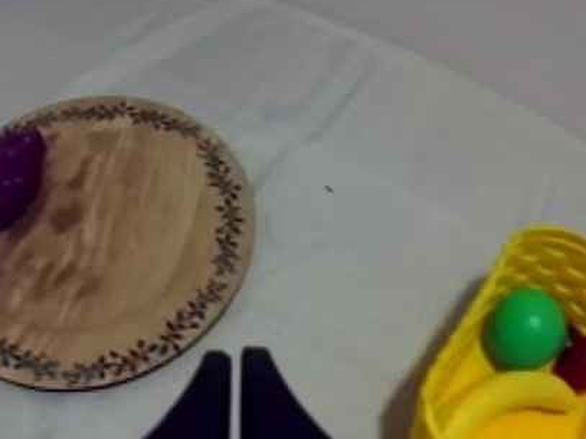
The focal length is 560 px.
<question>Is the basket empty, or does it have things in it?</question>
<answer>It has things in it</answer>
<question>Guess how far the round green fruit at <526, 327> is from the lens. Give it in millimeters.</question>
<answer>about 403 millimeters</answer>
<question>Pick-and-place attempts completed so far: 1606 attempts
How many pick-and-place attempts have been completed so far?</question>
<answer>1606 attempts</answer>
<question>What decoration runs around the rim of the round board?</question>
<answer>A dark pattern of leafy vines runs around the rim.</answer>
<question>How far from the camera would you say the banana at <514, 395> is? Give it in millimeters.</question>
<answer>about 390 millimeters</answer>
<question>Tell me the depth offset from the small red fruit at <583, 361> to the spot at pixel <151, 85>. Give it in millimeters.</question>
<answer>about 174 millimeters</answer>
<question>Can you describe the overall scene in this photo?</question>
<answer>A round wooden board with a purple item on it lies on a white covered surface. At the lower right, a yellow basket holds colorful fruit-like items, including green, yellow and dark red ones. The dark tips of a gripper show at the bottom edge.</answer>
